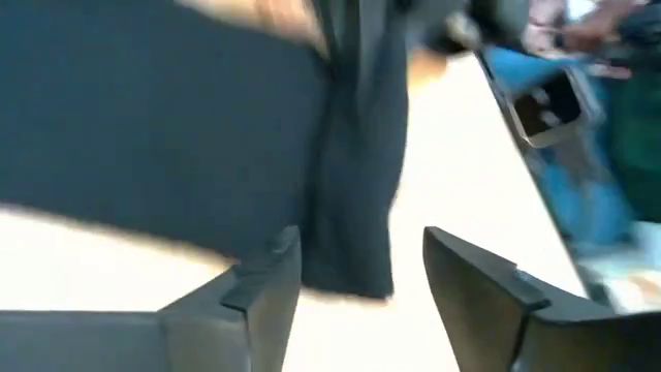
Hey, is the ridge at (356, 186) within 100 mm of your fingertips right now? Answer in JSON. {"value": true}
